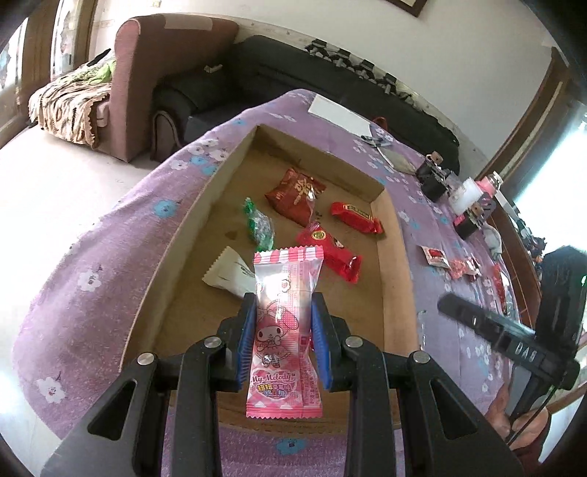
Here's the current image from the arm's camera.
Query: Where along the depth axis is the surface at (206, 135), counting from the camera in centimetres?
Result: 27.0
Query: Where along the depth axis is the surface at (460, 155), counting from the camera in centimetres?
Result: 136.0
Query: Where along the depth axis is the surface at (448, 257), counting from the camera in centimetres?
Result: 33.8
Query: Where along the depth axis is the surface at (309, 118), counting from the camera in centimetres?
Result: 44.6
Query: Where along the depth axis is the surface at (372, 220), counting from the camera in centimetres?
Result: 26.5
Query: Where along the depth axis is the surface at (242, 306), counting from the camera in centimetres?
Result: 10.4
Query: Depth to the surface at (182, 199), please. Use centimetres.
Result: 19.1
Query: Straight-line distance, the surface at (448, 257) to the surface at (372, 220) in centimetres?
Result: 22.0
